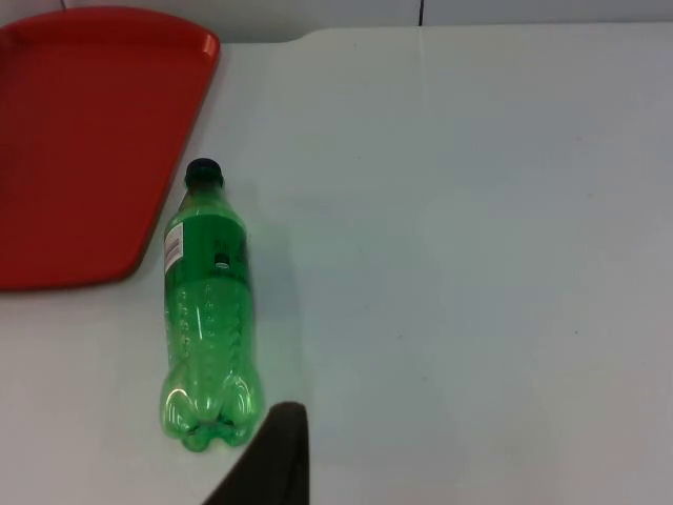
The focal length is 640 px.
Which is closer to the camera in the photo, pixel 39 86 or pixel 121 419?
pixel 121 419

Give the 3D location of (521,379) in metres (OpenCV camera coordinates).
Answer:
(0.124, 0.073, 0.431)

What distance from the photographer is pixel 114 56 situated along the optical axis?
688mm

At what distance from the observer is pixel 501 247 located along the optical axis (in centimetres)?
50.7

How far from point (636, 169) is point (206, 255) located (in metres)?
0.38

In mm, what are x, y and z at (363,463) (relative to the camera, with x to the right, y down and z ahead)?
(17, 119, 396)

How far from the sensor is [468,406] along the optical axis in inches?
16.49

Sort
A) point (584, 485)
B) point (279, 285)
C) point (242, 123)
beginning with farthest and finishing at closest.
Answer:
point (242, 123), point (279, 285), point (584, 485)

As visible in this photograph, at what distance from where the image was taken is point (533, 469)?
0.39 m

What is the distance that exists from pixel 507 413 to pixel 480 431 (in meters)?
0.02

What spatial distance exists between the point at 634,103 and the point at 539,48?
12.1cm

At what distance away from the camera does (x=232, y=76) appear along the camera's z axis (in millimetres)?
667

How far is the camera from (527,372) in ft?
1.42

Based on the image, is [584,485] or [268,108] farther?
[268,108]

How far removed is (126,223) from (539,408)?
348mm

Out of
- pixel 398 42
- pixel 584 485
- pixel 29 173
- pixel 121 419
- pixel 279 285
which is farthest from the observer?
pixel 398 42

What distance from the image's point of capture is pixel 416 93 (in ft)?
2.10

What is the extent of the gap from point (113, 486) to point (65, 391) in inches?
3.15

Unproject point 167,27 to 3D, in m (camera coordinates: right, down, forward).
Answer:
(-0.179, -0.260, 0.691)

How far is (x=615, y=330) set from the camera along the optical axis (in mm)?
454

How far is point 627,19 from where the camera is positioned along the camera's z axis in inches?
28.38

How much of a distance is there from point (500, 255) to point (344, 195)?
14.0 cm

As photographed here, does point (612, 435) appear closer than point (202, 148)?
Yes
